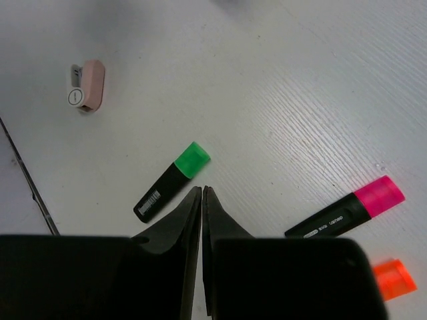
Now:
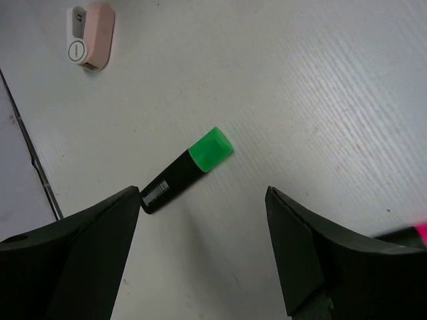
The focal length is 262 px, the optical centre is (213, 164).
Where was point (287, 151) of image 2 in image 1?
[251, 153]
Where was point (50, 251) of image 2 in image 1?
on the gripper
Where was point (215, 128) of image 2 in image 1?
[193, 142]
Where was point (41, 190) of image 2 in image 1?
[42, 221]
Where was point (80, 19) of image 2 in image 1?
[77, 74]
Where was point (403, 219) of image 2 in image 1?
[345, 190]
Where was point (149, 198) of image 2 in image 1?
[144, 208]
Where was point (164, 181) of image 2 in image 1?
[156, 191]
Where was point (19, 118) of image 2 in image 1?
[20, 160]
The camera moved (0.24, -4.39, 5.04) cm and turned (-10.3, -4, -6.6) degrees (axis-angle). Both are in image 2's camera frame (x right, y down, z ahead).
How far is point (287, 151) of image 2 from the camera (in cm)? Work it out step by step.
In image 1: (251, 153)
Lens distortion: small
With the camera's turn undone = (251, 153) rotated by (10.3, 4, 6.6) degrees = (275, 110)
Parallax in y = 110 - 151 = -41 px
Pixels from centre = 110 - 164 = -54 px
Depth = (focal length * move down - pixels from centre * move ahead) / parallax = (262 * (-4.39) - (-54) * 5.04) / (-41) = (-1150.18 - (-272.16)) / (-41) = -878.02 / (-41) = 21.4 cm
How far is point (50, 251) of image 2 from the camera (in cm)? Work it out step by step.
In image 1: it moves with the camera, so can't triangulate
Estimated depth ~ 6.8 cm
